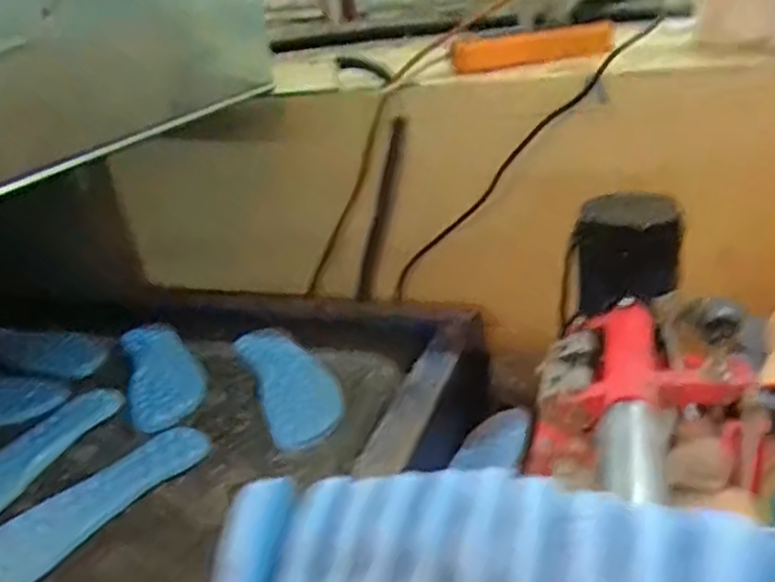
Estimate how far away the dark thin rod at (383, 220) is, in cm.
86.8
